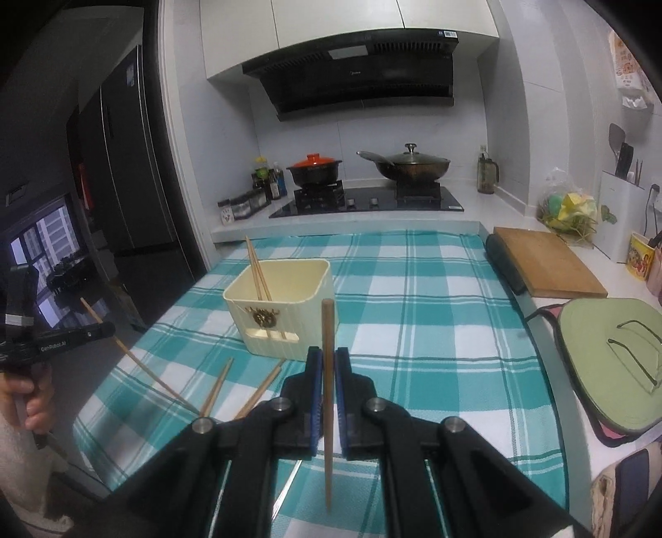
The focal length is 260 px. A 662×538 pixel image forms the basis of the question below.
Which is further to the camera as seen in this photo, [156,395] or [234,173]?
[234,173]

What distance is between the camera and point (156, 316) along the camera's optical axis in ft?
4.687

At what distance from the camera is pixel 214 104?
0.885 m

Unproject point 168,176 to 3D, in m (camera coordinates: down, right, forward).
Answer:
(-0.441, -0.634, 0.809)

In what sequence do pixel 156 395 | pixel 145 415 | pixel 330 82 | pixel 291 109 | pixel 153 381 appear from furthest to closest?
pixel 291 109
pixel 330 82
pixel 153 381
pixel 156 395
pixel 145 415

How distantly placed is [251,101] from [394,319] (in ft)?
4.731

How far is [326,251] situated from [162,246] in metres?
0.855

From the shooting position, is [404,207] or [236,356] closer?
[236,356]

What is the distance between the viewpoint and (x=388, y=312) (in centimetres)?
48.7

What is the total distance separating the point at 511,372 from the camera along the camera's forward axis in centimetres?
30.4

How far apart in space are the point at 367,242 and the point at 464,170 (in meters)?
0.809

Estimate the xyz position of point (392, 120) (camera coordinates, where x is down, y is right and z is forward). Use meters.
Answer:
(-0.834, 0.332, 1.054)

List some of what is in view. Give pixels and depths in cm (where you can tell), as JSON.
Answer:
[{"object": "wooden cutting board", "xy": [542, 265], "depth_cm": 38.8}, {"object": "box", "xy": [298, 327], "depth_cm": 36.8}, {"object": "green mat", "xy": [608, 364]}, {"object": "stove", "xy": [368, 203], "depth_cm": 96.7}]

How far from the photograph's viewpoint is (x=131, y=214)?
101.2cm

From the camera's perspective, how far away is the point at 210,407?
13.55 inches

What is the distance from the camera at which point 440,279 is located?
55.3cm

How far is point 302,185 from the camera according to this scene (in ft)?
3.490

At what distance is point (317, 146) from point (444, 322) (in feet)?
3.871
